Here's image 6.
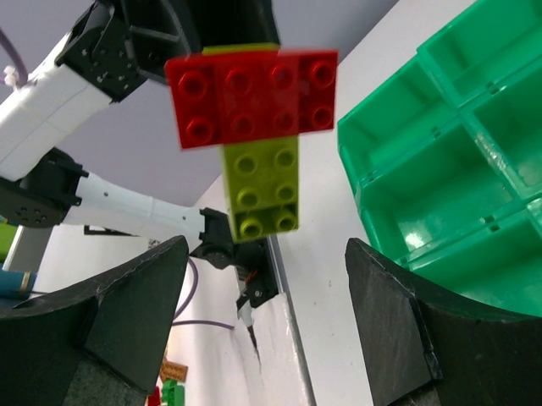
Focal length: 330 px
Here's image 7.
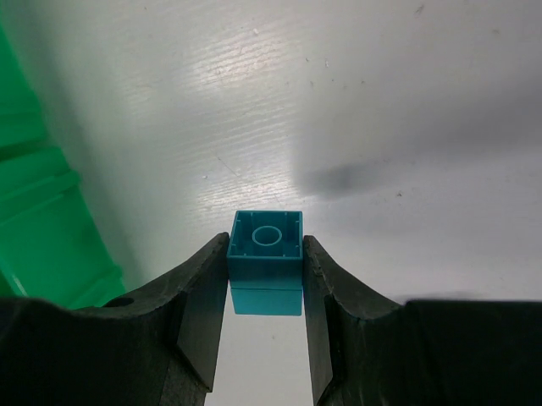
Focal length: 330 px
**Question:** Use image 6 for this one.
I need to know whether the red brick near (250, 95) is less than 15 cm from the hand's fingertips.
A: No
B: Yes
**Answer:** B

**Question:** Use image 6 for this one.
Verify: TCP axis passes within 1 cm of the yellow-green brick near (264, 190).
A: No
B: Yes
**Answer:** A

